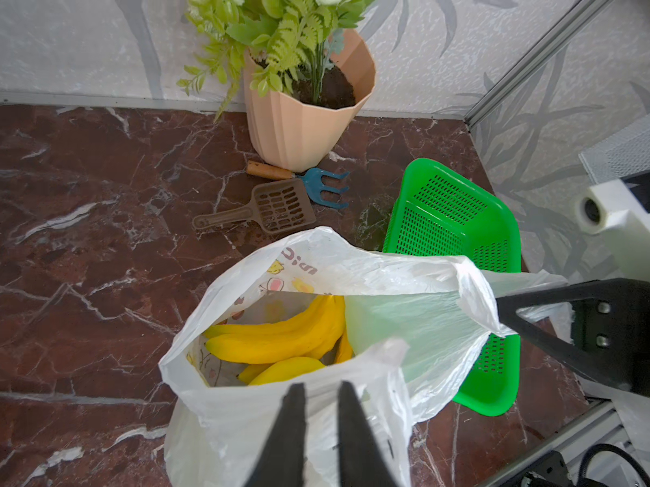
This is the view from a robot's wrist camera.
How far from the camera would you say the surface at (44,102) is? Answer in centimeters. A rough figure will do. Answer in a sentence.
The depth of the surface at (44,102) is 42 centimeters.
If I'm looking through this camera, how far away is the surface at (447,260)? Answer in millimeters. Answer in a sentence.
Measured from the camera, the surface at (447,260) is 205 millimeters away.
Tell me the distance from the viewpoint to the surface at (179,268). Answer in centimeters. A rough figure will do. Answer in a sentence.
The distance from the camera to the surface at (179,268) is 41 centimeters.
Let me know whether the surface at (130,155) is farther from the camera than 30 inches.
no
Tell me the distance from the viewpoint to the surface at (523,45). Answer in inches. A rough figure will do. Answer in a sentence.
From where the picture was taken, the surface at (523,45) is about 25 inches away.
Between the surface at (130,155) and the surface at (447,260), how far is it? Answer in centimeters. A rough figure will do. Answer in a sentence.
Measured point to point, the surface at (447,260) and the surface at (130,155) are 49 centimeters apart.
